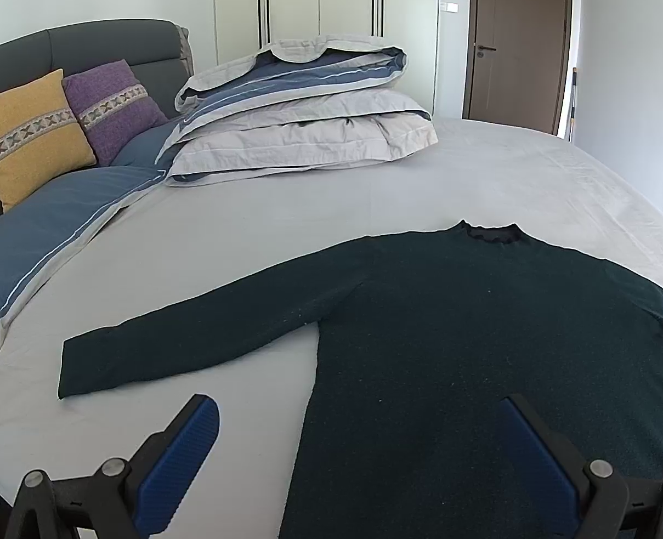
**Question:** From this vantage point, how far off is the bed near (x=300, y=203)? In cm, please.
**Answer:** About 64.0cm.

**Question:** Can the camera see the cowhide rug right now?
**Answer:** No.

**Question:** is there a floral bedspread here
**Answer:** No.

